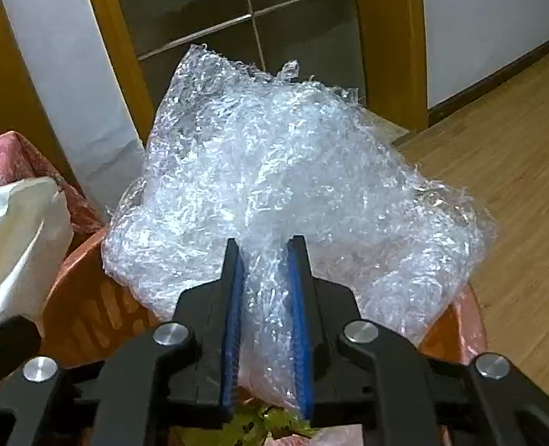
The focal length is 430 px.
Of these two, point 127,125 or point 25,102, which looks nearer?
point 25,102

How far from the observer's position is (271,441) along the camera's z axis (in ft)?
1.360

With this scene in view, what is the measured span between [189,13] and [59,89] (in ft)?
1.776

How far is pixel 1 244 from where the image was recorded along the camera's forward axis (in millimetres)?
142

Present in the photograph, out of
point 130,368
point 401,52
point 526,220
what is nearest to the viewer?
point 130,368

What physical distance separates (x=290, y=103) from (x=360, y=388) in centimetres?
8.7

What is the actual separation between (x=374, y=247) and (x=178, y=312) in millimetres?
56

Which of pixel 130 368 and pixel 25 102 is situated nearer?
pixel 130 368

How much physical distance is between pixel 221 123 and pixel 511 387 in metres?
0.114

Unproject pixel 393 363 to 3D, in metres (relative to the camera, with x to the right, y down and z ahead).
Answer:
(0.021, 0.026, 0.071)

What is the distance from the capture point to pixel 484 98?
1704 millimetres

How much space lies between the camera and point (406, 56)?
1.410 m

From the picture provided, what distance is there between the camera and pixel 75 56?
0.860 meters

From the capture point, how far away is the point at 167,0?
1155mm

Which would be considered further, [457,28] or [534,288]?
[457,28]

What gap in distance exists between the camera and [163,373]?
0.072m

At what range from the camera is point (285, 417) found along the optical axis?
0.420 m

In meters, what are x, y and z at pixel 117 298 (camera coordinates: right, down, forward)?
(-0.123, 0.063, 0.319)

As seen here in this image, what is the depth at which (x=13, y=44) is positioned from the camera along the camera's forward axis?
756mm

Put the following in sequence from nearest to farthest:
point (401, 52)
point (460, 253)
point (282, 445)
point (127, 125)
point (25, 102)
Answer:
point (460, 253) < point (282, 445) < point (25, 102) < point (127, 125) < point (401, 52)

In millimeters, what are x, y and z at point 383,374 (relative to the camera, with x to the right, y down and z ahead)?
(19, 27, 69)

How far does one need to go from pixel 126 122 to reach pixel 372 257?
101.7cm

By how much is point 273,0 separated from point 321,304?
146.1cm
